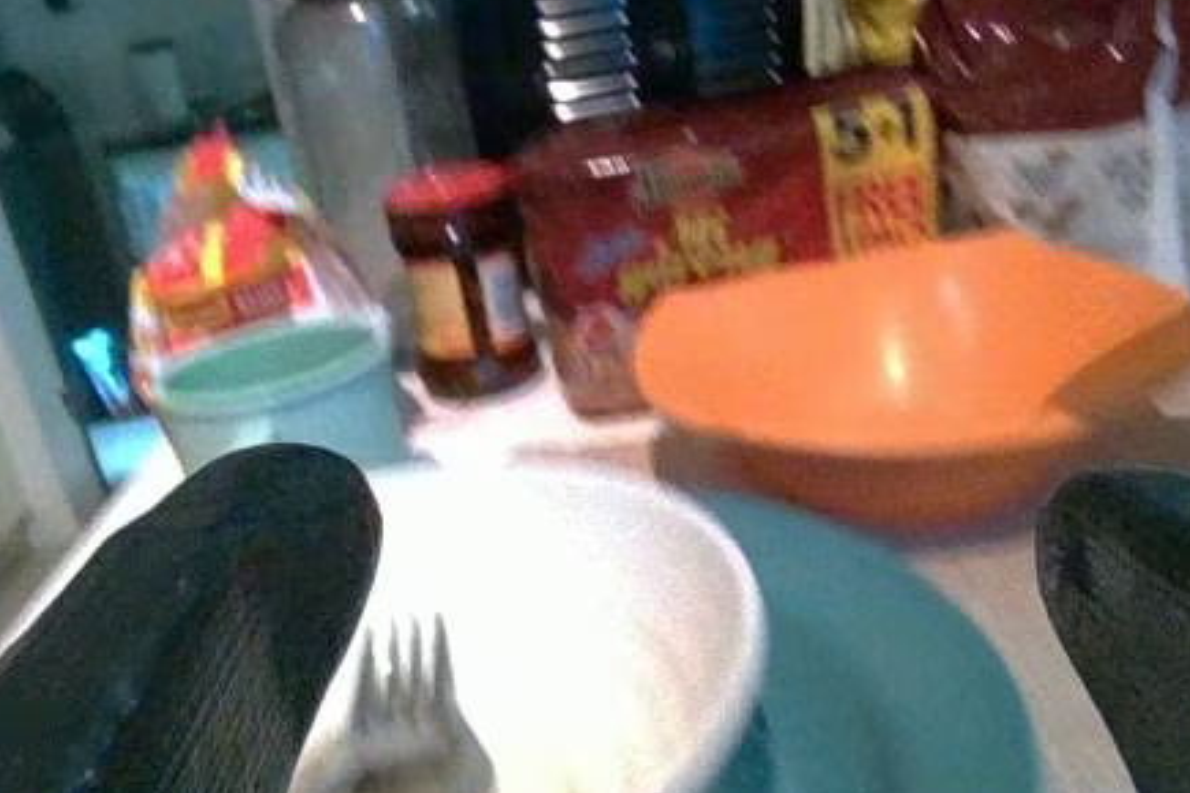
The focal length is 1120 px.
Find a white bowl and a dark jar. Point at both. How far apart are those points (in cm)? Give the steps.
White bowl: pixel (600, 605), depth ≈ 25.6 cm
Dark jar: pixel (455, 209), depth ≈ 50.1 cm
Gap in the image plane ≈ 14.8 cm
Depth gap = 50.1 − 25.6 = 24.5 cm
Straight-line distance = √(gap in the image plane² + depth gap²) = √(14.8² + 24.5²) = 28.6 cm
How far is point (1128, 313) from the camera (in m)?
0.376
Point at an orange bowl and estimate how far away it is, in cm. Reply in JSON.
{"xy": [917, 386], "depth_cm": 42.8}
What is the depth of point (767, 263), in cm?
46.8
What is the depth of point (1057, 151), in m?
0.440
